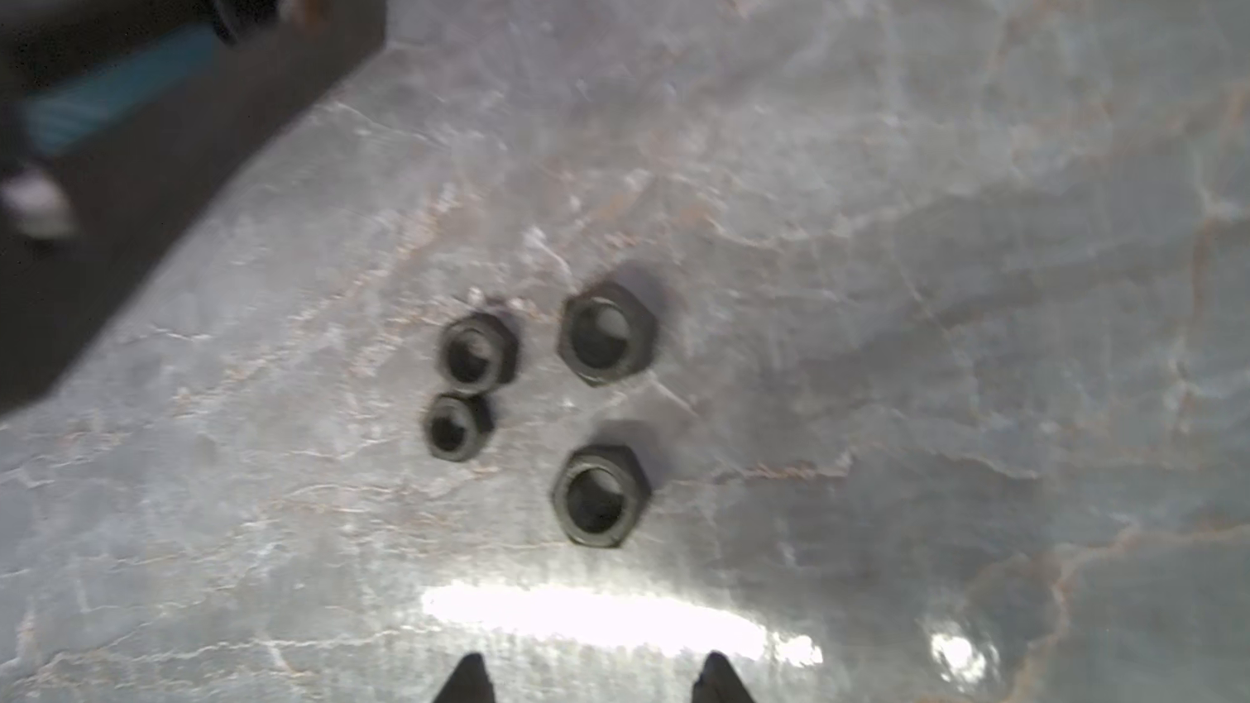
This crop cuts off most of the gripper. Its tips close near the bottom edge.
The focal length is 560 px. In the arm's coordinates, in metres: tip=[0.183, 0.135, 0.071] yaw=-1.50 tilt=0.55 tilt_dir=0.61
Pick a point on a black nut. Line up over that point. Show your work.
Black nut: pixel (602, 488)
Spot straight below the gripper: (652, 575)
Error right in the picture ≈ -0.013 m
Error up in the picture ≈ 0.022 m
Picture right, in the arm's axes = (cos(yaw), sin(yaw)) = (cos(-1.50), sin(-1.50)) = (0.071, -0.997)
Picture up, in the arm's axes = (-sin(yaw), cos(yaw)) = (0.997, 0.071)
Move = error right × picture right + error up × picture up = -0.013 × (0.071, -0.997) + 0.022 × (0.997, 0.071) = (0.021, 0.015) m
Target = tip + move = (0.183, 0.135) + (0.021, 0.015) = (0.204, 0.150) m
Distance to move = √(0.021² + 0.015²) = 0.026 m
Lined up already (within 0.02 m)? 0.026 ≥ 0.02, so no
